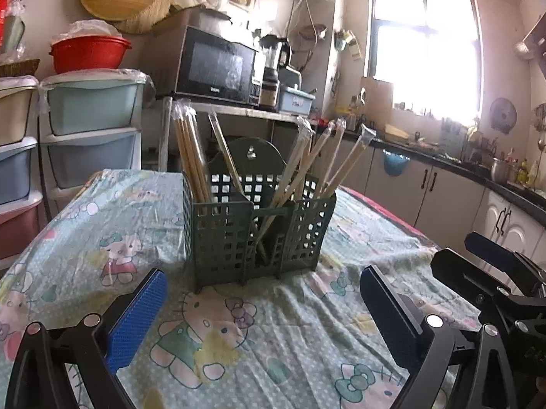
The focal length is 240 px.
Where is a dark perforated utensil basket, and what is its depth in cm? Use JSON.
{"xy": [220, 251], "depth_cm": 24.8}
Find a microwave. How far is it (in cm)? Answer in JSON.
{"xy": [194, 52], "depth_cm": 67.7}
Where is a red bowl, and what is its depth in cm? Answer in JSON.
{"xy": [98, 51], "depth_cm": 45.4}
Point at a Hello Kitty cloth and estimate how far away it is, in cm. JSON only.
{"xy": [284, 367], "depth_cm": 17.1}
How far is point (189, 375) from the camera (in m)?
0.15
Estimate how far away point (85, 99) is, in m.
0.47
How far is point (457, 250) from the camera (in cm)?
115.4
